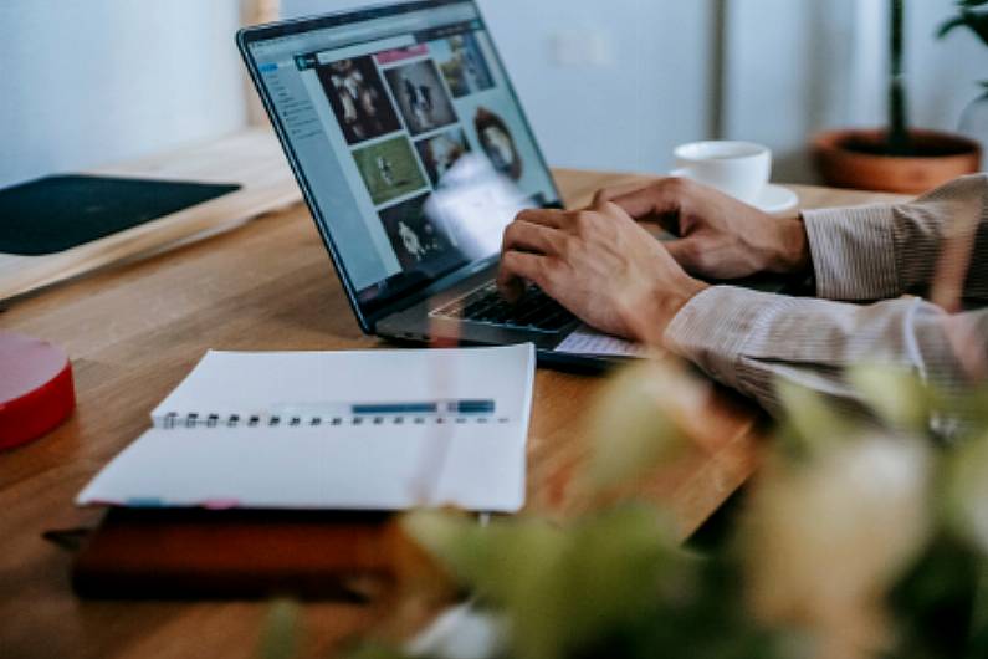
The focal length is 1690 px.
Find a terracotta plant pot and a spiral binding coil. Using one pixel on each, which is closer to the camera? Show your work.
Terracotta plant pot: pixel (894, 169), depth ≈ 213.8 cm
Spiral binding coil: pixel (316, 419), depth ≈ 88.1 cm
Comparison: 88.1 < 213.8
Closer: spiral binding coil
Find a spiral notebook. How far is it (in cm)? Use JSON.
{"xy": [334, 434], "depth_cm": 85.8}
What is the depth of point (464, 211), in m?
1.195
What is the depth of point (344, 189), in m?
1.083
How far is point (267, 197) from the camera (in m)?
1.416
